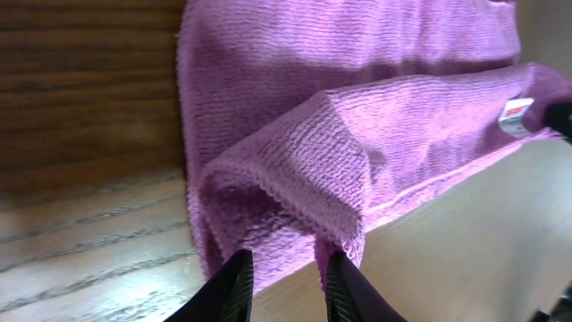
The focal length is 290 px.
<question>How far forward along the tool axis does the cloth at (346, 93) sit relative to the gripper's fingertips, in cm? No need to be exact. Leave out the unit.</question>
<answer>6</answer>
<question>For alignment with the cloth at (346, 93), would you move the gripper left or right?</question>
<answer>right</answer>
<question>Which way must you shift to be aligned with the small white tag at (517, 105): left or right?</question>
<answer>right</answer>
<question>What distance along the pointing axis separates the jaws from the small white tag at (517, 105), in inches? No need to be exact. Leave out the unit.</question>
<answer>6</answer>
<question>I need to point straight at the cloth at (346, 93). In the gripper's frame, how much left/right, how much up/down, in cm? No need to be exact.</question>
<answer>right: 3 / up: 4</answer>
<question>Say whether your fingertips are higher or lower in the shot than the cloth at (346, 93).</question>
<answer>lower</answer>
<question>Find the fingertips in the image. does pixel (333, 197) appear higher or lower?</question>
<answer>higher</answer>
